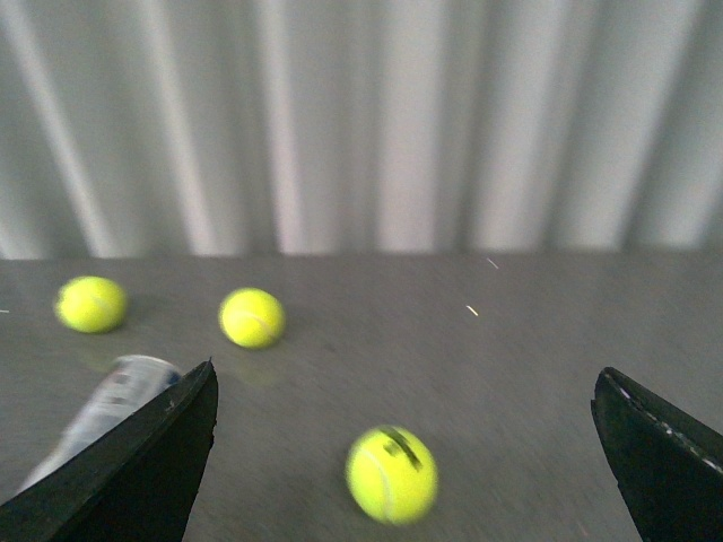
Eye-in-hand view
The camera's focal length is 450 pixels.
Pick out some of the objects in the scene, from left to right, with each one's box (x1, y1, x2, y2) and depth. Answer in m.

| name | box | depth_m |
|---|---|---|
| silver can | [18, 355, 181, 492] | 0.394 |
| yellow tennis ball | [54, 277, 128, 333] | 0.520 |
| yellow tennis ball | [219, 288, 286, 349] | 0.495 |
| yellow tennis ball | [346, 426, 438, 525] | 0.319 |

